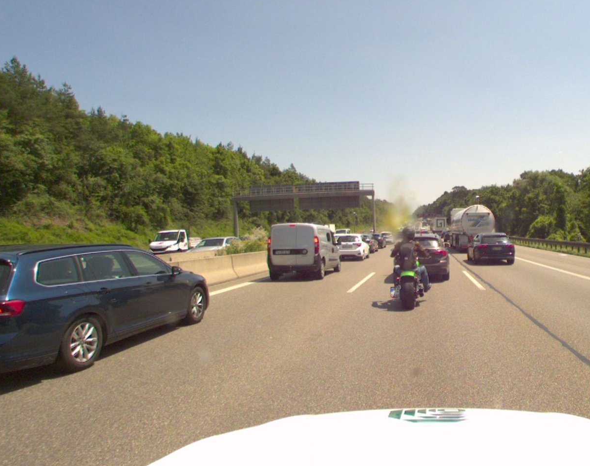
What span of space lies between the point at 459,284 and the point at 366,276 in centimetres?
431

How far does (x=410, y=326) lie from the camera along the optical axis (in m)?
7.62

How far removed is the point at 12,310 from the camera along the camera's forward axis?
18.1 ft

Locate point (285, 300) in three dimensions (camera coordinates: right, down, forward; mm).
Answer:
(-74, 1543, 11459)

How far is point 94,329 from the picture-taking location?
6477mm

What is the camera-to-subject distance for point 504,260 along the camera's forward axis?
20.3 metres

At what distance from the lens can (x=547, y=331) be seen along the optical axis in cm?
644

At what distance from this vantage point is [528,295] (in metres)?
10.1

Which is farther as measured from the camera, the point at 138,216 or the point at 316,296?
the point at 138,216

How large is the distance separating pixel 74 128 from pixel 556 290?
57.8 m

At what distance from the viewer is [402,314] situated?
8.56 meters

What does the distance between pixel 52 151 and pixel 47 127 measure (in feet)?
8.58

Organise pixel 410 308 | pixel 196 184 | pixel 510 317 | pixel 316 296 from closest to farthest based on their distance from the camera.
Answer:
1. pixel 510 317
2. pixel 410 308
3. pixel 316 296
4. pixel 196 184

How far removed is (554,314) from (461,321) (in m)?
1.77

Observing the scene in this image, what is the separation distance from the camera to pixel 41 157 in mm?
52899

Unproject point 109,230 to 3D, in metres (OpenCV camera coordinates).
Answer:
(-18.75, -0.35, 58.19)

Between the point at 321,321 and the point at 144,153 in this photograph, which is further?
the point at 144,153

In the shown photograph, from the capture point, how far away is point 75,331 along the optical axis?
6208 millimetres

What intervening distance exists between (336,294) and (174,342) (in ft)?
16.9

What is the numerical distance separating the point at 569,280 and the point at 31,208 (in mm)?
51165

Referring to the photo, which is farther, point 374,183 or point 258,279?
point 374,183

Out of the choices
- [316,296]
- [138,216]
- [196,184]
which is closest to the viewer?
[316,296]

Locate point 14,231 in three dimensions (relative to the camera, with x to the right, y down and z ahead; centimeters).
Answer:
(-2193, -17, 4675)
